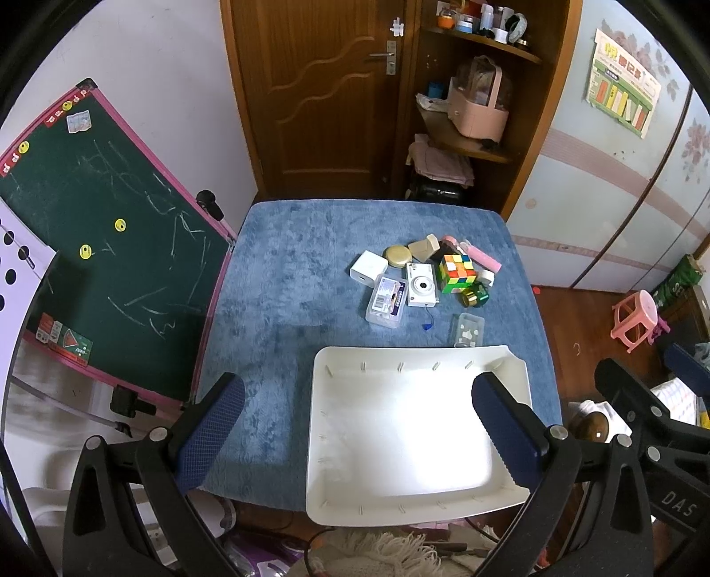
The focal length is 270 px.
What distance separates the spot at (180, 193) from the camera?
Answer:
The spot at (180, 193) sits about 21.0 in away.
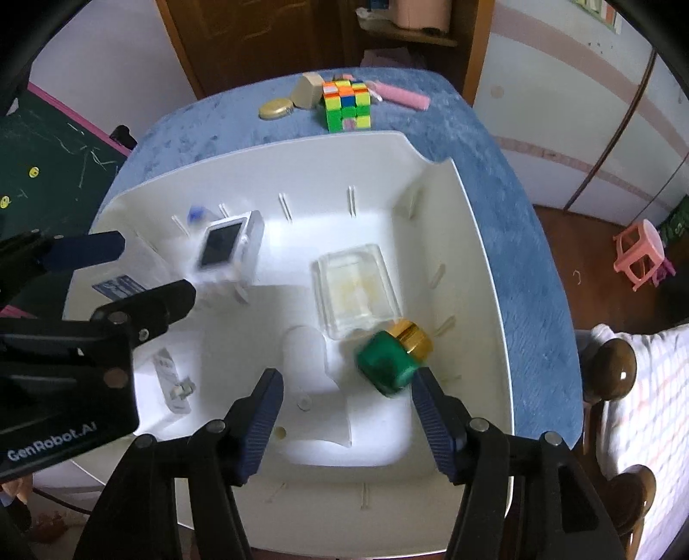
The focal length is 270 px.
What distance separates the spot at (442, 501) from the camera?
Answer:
The spot at (442, 501) sits about 4.5 in away.
